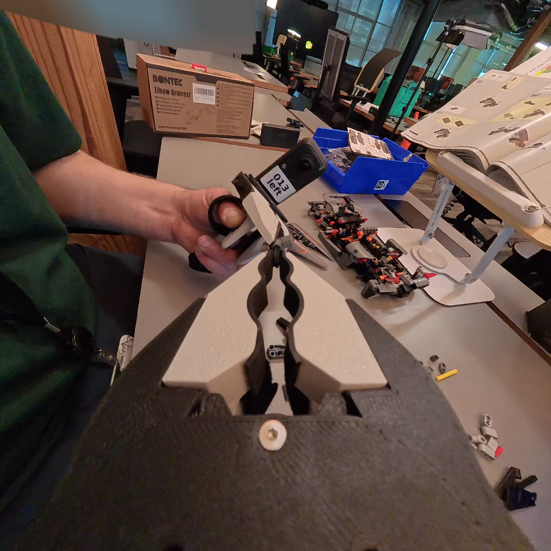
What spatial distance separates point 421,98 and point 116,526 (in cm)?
635.1

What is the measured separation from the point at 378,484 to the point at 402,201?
2.627 ft

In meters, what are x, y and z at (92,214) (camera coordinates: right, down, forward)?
(-0.233, -0.078, 0.294)

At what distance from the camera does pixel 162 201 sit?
284mm

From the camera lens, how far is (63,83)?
1.550 feet

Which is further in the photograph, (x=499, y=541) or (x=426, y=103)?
(x=426, y=103)

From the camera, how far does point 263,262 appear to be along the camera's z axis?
122 millimetres

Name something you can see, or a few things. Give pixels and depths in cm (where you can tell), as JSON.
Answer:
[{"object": "tabletop", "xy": [184, 161], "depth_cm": 57.3}, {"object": "white book stand", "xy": [447, 277], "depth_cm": 46.2}, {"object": "half-built car", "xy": [366, 247]}]

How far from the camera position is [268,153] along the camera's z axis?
0.735 meters

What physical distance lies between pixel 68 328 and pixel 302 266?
0.262 metres

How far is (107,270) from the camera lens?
37.5 cm

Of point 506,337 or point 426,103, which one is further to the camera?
point 426,103

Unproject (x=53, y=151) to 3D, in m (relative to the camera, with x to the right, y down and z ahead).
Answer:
(-0.264, -0.147, 0.275)

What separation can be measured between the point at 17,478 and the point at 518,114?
2.547 ft

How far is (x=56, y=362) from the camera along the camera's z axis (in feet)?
0.736

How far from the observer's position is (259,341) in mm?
76

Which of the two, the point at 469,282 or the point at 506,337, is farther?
the point at 469,282

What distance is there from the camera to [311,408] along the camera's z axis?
0.791 ft
